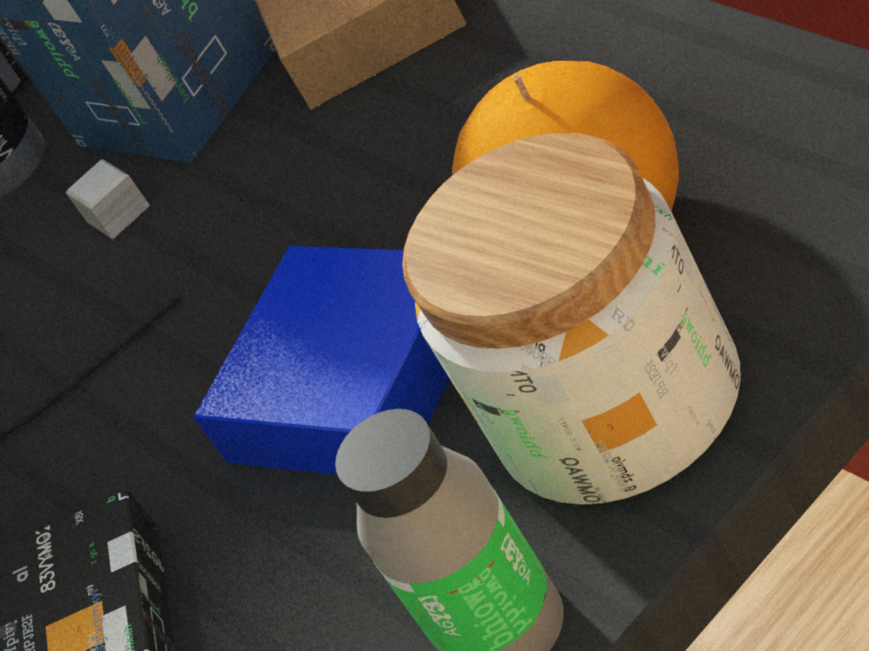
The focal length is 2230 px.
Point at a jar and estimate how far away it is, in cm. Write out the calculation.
Pixel: (572, 318)
Endpoints: (487, 153), (654, 487)
Apparent size = √((654 - 487)² + (487 - 153)²) = 373 px
Actual size ≈ 11.9 cm
Depth = focal length × actual size / apparent size = 2230 × 11.9 / 373 = 71.1 cm
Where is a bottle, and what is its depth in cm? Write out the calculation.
Pixel: (445, 540)
Endpoints: (387, 581), (502, 504)
Apparent size = √((502 - 387)² + (581 - 504)²) = 138 px
Actual size ≈ 4.1 cm
Depth = focal length × actual size / apparent size = 2230 × 4.1 / 138 = 66.3 cm
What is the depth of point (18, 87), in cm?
103.6
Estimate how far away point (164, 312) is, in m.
0.882
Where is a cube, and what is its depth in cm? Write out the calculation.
Pixel: (108, 198)
Endpoints: (85, 173), (130, 223)
Apparent size = √((130 - 85)² + (223 - 173)²) = 67 px
Actual size ≈ 2.8 cm
Depth = focal length × actual size / apparent size = 2230 × 2.8 / 67 = 93.2 cm
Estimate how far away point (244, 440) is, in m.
0.791
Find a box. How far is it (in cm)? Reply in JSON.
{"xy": [321, 360], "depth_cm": 78.4}
